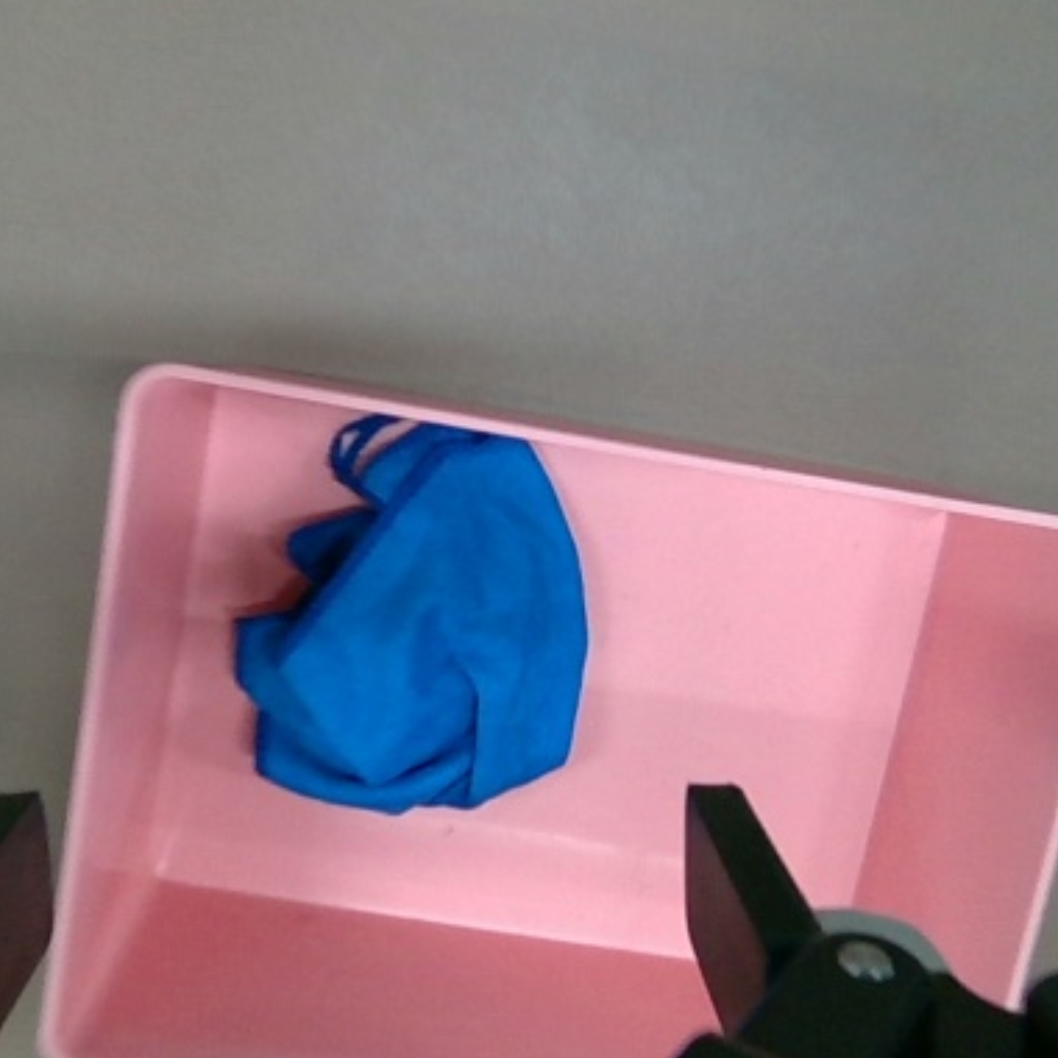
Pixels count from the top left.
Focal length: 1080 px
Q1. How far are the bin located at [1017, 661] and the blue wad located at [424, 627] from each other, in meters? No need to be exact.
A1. Estimated: 0.21 meters.

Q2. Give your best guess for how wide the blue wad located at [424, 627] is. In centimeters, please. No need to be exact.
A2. roughly 11 centimeters

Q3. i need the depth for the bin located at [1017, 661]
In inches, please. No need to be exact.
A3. 15 inches from the camera.

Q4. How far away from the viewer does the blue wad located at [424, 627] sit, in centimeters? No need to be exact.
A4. Looks like 40 centimeters.

